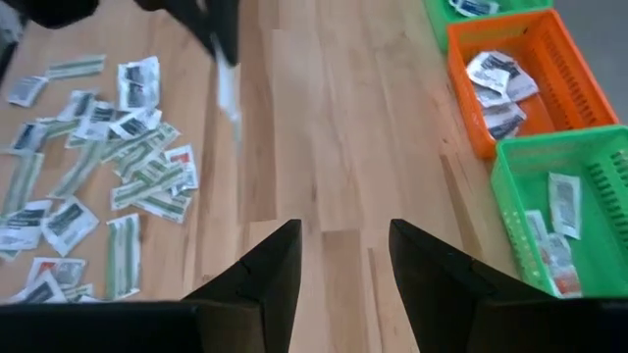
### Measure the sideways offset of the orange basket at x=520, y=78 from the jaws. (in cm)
21.4 cm to the right

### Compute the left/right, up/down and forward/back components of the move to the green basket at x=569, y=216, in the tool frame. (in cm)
21.9 cm to the right, 8.0 cm down and 16.3 cm forward

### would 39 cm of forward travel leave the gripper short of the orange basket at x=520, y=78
no

